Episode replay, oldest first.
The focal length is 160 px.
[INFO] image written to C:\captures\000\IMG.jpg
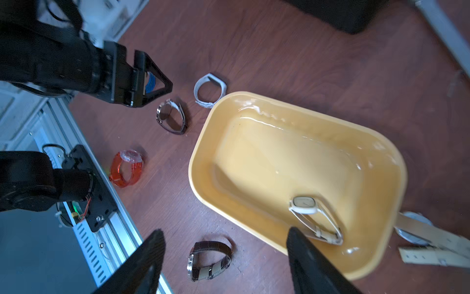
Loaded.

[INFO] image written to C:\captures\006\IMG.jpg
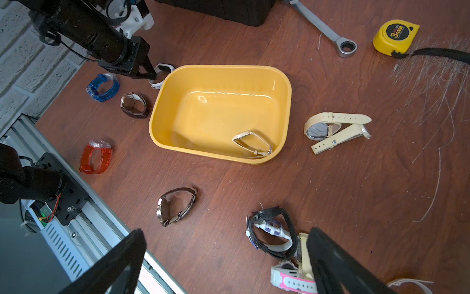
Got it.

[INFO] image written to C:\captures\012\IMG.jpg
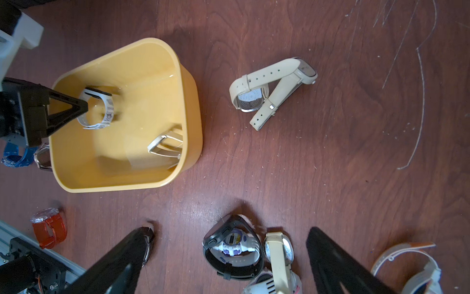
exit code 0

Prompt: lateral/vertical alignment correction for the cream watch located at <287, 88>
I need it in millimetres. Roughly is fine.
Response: Right by 63 millimeters; up by 59 millimeters.

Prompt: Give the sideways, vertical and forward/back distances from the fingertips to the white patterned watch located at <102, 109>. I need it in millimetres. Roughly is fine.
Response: Left by 222 millimeters; up by 11 millimeters; forward by 218 millimeters.

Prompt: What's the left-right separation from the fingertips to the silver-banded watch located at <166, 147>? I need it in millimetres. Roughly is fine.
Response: Left by 99 millimeters.

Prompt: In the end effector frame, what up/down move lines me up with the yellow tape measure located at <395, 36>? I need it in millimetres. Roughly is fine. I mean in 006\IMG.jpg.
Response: Up by 119 millimeters.

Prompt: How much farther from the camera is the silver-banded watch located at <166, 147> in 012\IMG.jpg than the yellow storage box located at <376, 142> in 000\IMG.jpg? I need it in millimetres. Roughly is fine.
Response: 61 millimeters.

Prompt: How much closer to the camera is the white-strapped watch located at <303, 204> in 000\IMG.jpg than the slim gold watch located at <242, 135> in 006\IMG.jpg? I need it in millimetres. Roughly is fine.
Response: 70 millimeters.

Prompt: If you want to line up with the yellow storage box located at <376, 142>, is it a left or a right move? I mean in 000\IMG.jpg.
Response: Right.

